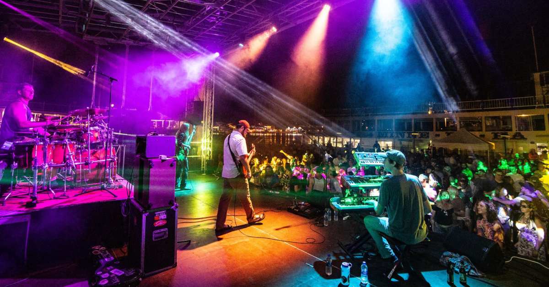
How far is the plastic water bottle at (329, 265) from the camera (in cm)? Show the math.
Opposite edges: (328, 253), (328, 276)
Actual span ≈ 30.8 cm
Span in the image = 276 − 253 = 23 px
Focal length ≈ 230 px
Depth = focal length × actual span ÷ span in the image = 230 × 30.8 ÷ 23 = 308.0 cm
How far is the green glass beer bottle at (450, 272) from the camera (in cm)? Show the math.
Opposite edges: (450, 261), (451, 286)
Actual span ≈ 33.5 cm
Span in the image = √((451 − 450)² + (286 − 261)²) = 25 px
Depth = focal length × actual span ÷ span in the image = 230 × 33.5 ÷ 25 = 308.2 cm
